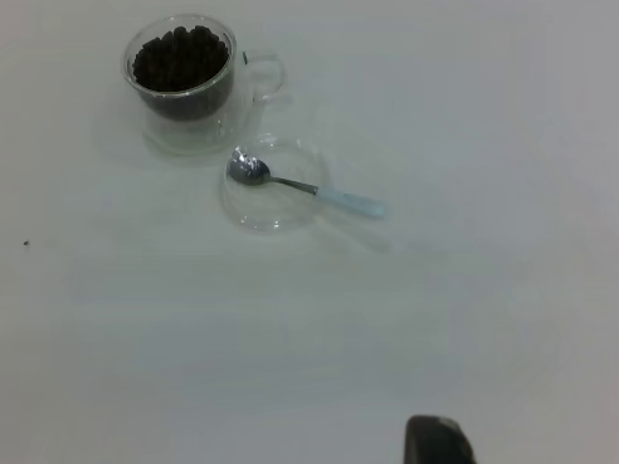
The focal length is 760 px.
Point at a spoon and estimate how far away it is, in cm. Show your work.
Location: (250, 171)
Edges: (229, 162), (380, 218)
Size in the image = sqrt((380 - 229)**2 + (218 - 162)**2) = 161 px
Real size ~ 12.7 cm
Distance from the camera = focal length * real size / size in the image = 760 * 12.7 / 161 = 60.0 cm
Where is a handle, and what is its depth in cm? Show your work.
Location: (359, 204)
Edges: (315, 193), (385, 211)
Size in the image = sqrt((385 - 315)**2 + (211 - 193)**2) = 72 px
Real size ~ 5.4 cm
Distance from the camera = focal length * real size / size in the image = 760 * 5.4 / 72 = 57.0 cm
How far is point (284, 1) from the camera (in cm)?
68.9
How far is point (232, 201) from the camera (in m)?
0.581
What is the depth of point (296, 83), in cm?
63.7
